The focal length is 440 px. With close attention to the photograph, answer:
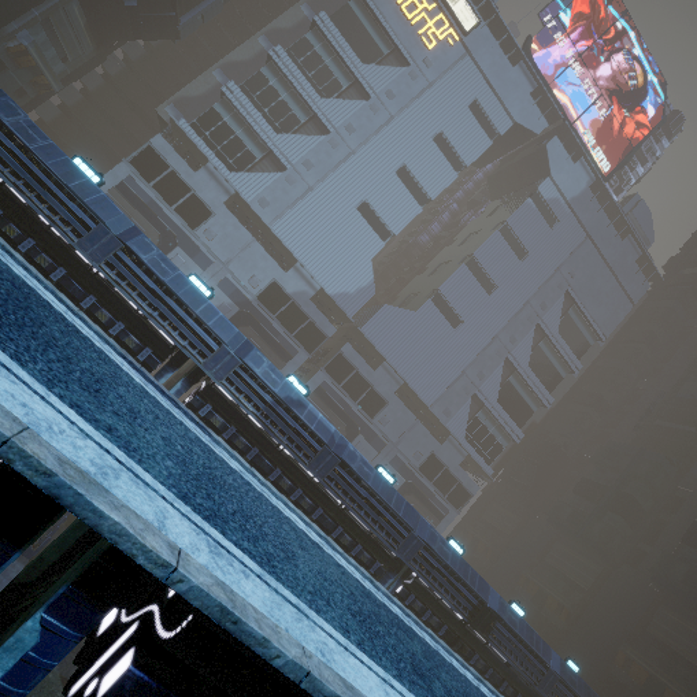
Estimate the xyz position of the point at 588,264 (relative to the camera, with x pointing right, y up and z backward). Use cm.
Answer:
(3036, 1049, -5466)

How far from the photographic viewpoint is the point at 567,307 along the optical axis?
5460 centimetres

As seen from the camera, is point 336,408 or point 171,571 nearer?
point 171,571

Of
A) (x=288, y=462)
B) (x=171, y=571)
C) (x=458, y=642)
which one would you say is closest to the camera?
(x=171, y=571)

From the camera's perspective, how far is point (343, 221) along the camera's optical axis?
1780 inches

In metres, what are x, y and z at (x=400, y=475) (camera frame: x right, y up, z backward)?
(5.84, -14.20, -48.29)

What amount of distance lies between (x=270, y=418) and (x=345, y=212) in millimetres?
32006

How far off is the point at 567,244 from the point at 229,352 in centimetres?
4989

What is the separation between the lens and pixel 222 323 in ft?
58.3

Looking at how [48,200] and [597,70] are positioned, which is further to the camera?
[597,70]

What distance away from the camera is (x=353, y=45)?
45454 mm

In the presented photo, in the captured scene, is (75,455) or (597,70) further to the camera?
(597,70)

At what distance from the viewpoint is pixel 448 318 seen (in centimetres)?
4945

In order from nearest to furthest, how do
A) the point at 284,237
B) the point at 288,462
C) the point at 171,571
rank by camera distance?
1. the point at 171,571
2. the point at 288,462
3. the point at 284,237

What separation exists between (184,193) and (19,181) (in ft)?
89.1

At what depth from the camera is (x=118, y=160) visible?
5309 centimetres

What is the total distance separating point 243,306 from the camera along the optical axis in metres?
42.7

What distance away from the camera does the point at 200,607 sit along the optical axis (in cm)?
286

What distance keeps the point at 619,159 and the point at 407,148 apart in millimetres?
29710

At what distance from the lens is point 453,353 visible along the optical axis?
4952cm

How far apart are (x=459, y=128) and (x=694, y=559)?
1848 inches

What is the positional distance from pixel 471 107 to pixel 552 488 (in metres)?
46.4

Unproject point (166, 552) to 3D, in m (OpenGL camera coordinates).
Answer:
(-1.18, -1.33, -2.86)
